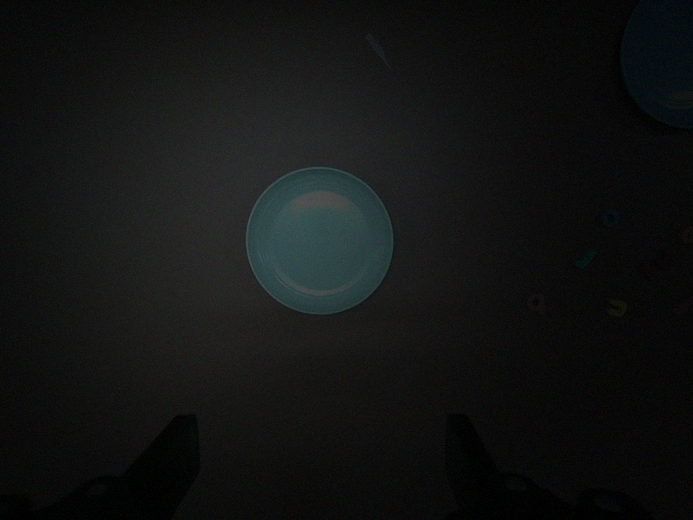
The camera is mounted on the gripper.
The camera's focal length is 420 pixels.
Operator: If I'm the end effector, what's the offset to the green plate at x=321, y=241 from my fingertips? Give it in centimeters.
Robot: 3 centimetres left, 6 centimetres up, 43 centimetres forward.
